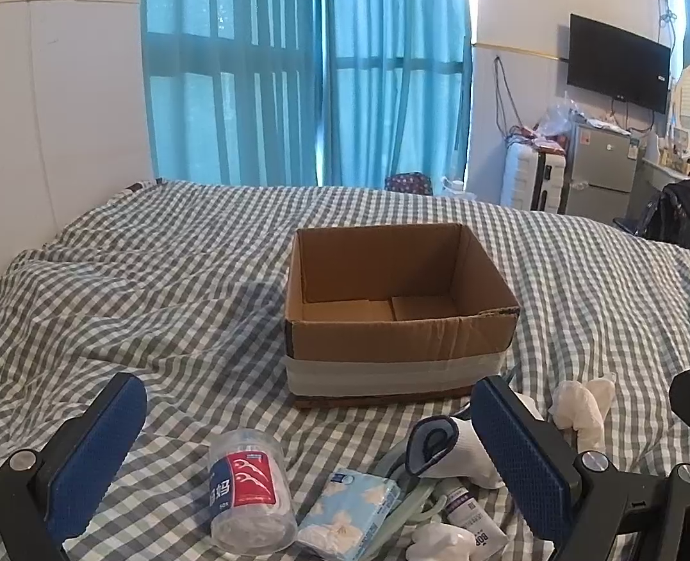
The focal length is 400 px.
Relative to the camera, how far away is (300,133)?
2.02m

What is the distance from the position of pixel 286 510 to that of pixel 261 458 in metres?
0.04

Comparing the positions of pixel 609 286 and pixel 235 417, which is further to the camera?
pixel 609 286

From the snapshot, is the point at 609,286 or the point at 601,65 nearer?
the point at 609,286

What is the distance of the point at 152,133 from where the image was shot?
903mm

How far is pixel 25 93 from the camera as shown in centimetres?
46.4

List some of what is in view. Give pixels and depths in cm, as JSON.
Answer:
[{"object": "white sock", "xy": [451, 451], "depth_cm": 26.9}, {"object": "blue tissue pack", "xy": [349, 515], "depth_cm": 24.4}, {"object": "small tube", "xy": [474, 519], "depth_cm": 25.6}, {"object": "red label", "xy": [250, 490], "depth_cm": 23.3}]

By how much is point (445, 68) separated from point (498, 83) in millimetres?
339

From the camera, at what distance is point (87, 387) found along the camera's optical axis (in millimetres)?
322

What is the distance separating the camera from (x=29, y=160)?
512mm

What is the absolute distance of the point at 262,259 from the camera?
1.845ft

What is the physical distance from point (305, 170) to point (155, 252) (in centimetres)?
170.2

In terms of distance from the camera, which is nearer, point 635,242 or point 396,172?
point 635,242

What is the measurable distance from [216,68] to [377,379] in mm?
1211

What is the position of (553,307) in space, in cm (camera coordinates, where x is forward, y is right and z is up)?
(49.5, 29.1, -3.9)

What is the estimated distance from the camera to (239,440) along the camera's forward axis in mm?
278

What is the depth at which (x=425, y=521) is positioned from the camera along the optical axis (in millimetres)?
264

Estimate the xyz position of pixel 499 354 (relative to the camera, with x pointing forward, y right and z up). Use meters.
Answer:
(0.361, 0.152, -0.073)
